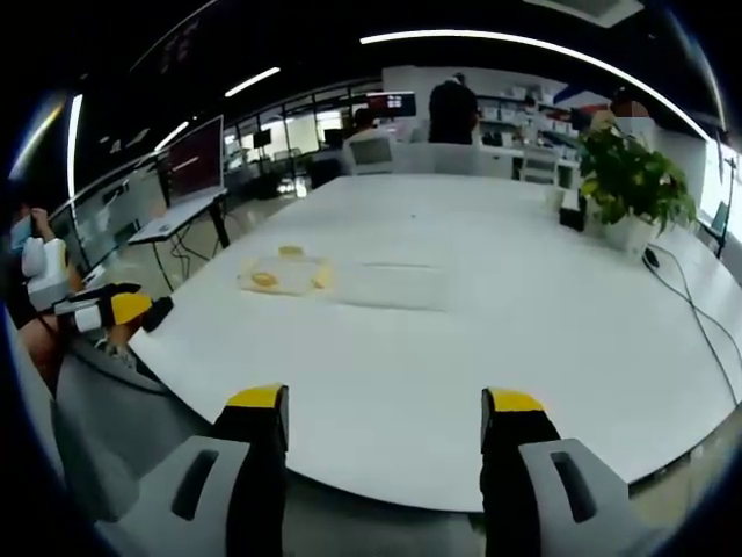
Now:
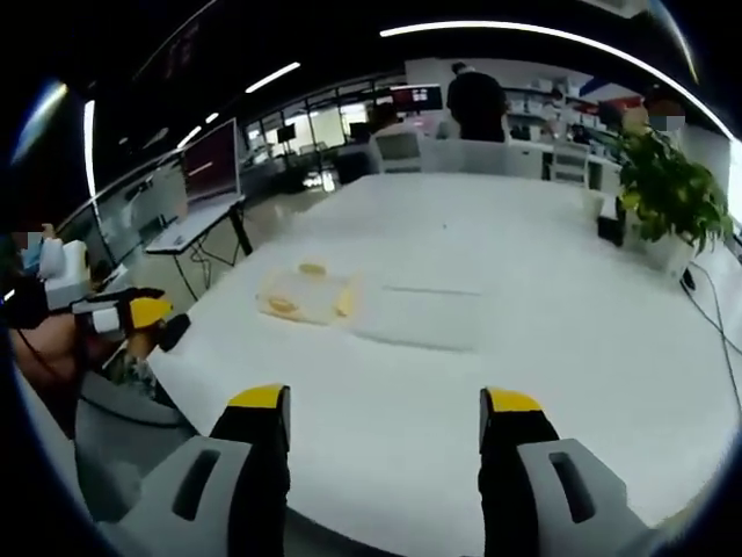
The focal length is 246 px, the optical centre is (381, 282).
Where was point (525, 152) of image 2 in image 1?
[496, 157]
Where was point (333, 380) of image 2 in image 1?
[314, 339]
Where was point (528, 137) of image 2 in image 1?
[499, 143]
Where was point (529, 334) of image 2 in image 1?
[494, 297]
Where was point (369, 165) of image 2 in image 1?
[342, 169]
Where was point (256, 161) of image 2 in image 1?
[231, 167]
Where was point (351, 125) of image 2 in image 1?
[326, 132]
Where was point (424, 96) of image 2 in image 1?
[399, 103]
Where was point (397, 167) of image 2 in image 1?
[369, 171]
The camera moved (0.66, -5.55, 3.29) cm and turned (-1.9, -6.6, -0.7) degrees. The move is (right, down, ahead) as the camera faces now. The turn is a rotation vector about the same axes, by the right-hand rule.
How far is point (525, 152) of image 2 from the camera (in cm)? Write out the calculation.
Match in image 1: (496, 157)
Lens distortion: too large to triangulate
Depth by eye ≈ 209.3 cm
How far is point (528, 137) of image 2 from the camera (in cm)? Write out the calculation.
Match in image 1: (499, 143)
Lens distortion: too large to triangulate
Depth by eye ≈ 369.0 cm
